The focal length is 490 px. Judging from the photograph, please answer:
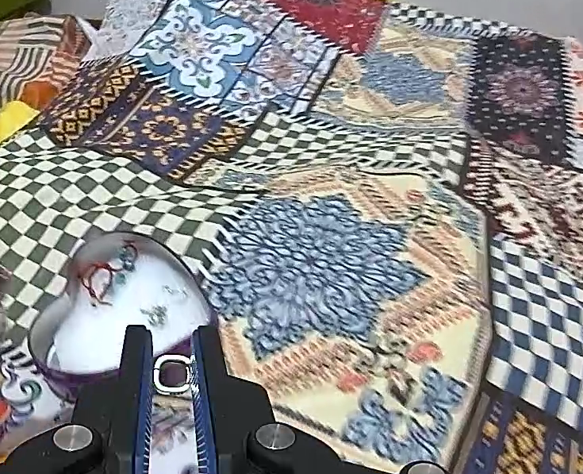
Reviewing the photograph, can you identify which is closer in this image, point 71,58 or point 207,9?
point 207,9

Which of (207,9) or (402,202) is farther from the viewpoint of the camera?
(207,9)

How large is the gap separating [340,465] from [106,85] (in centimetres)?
45.7

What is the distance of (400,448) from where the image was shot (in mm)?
206

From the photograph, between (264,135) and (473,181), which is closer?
(473,181)

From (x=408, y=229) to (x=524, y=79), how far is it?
415mm

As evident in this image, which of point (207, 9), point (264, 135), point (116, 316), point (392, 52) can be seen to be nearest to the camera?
point (116, 316)

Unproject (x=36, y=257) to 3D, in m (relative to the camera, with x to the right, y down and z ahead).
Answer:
(-0.173, 0.015, 0.304)

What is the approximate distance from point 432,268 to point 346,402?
0.105 m

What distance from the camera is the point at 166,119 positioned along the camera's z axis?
1.527ft

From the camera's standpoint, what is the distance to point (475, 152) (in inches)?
16.67

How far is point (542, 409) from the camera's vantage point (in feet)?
0.762

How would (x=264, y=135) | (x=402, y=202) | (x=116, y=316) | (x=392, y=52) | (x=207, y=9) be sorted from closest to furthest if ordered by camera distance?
(x=116, y=316) < (x=402, y=202) < (x=264, y=135) < (x=207, y=9) < (x=392, y=52)

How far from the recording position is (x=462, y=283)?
275 millimetres

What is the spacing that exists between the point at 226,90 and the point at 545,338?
0.388 meters

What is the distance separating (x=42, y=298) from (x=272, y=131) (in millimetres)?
285

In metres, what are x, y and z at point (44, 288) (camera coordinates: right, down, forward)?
(-0.159, 0.035, 0.291)

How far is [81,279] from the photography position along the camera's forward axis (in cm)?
27.2

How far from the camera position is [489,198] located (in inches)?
15.16

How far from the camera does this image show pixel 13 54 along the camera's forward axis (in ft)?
2.868

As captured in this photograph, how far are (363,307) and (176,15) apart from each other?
16.34 inches

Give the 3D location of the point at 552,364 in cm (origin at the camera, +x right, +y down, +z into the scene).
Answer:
(15.4, 7.1, 24.6)

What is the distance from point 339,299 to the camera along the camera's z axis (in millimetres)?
280
